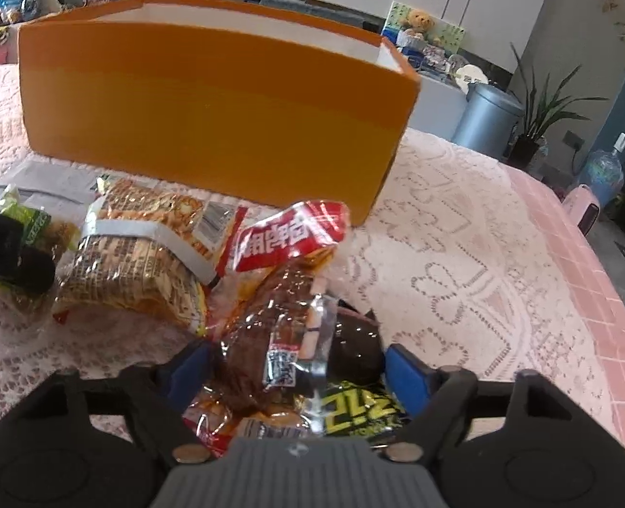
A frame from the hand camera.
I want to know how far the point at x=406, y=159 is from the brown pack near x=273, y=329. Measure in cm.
31.0 centimetres

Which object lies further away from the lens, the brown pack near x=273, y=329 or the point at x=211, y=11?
The point at x=211, y=11

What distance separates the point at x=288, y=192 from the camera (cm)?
24.5 centimetres

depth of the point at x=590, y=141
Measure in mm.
1739 millimetres

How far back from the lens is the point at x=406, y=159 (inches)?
15.1 inches

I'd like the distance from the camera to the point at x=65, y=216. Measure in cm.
18.3 centimetres

